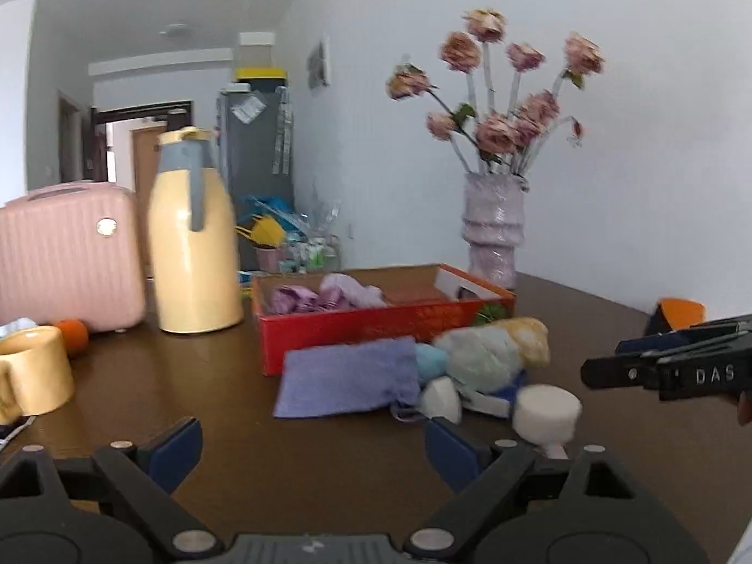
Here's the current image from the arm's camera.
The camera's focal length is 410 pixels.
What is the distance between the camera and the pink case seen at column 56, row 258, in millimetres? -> Looks like 524 mm.
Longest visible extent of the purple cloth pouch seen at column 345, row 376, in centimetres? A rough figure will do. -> It's 13 cm long.
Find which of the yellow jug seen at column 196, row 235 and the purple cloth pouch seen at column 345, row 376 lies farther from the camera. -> The yellow jug, by depth.
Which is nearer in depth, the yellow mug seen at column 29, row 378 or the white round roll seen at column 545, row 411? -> Should be the white round roll.
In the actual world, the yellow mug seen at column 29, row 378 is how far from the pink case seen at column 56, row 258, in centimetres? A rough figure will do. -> They're about 25 cm apart.
